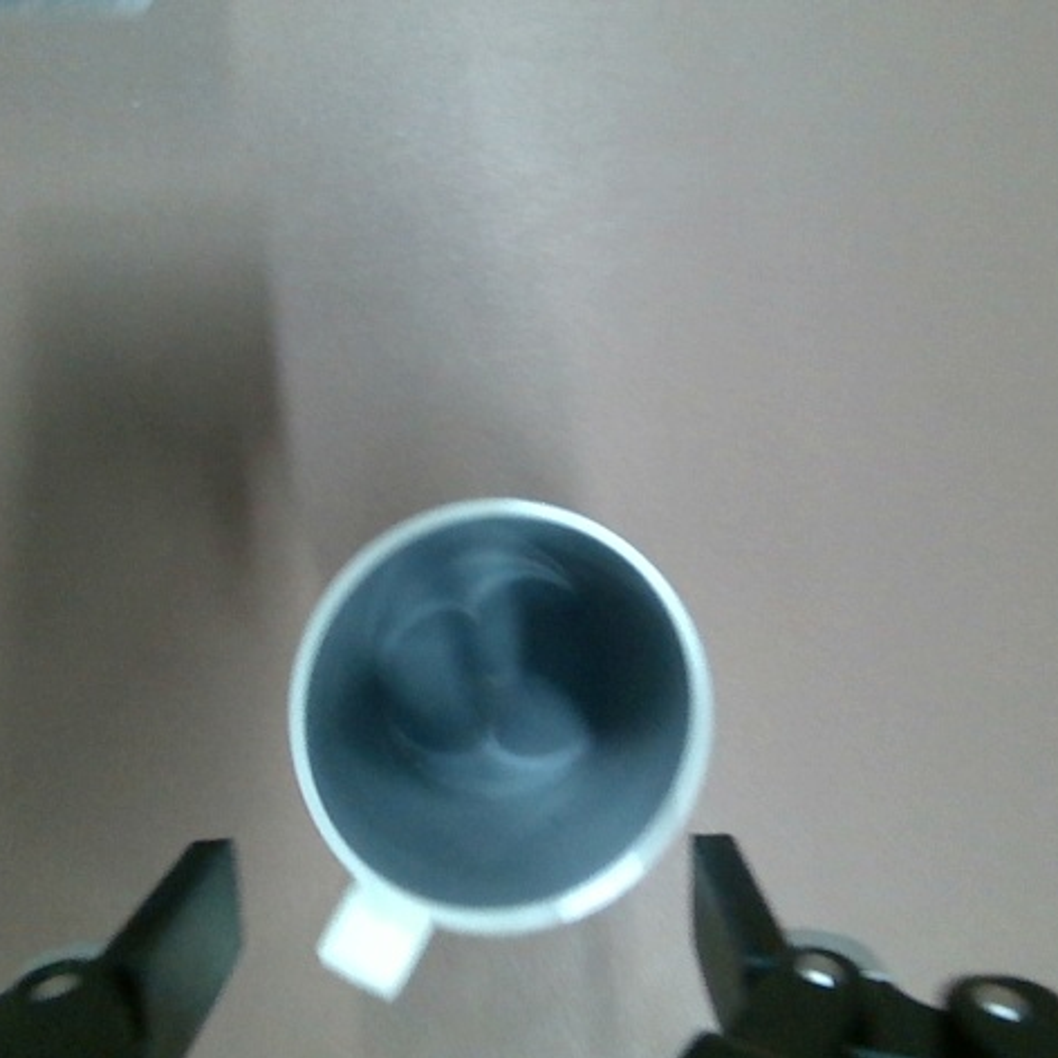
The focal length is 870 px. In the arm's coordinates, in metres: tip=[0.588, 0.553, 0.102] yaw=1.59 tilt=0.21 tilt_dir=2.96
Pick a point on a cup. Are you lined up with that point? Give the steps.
Cup: at (500, 695)
Where the gripper would land: (470, 786)
Gap right in the image ~ 0.008 m
Gap up in the image ~ 0.023 m
Image right, in the arm's axes = (cos(yaw), sin(yaw)) = (cos(1.59), sin(1.59)) = (-0.019, 1.000)
Image up, in the arm's axes = (-sin(yaw), cos(yaw)) = (-1.000, -0.019)
Move = gap right * image right + gap up * image up = 0.008 * (-0.019, 1.000) + 0.023 * (-1.000, -0.019) = (-0.023, 0.008) m
Target = tip + move = (0.588, 0.553) + (-0.023, 0.008) = (0.565, 0.561) m
Length of the move = sqrt((-0.023)**2 + 0.008**2) = 0.024 m
Lined up (within 0.02 m)? 0.024 >= 0.02, so no
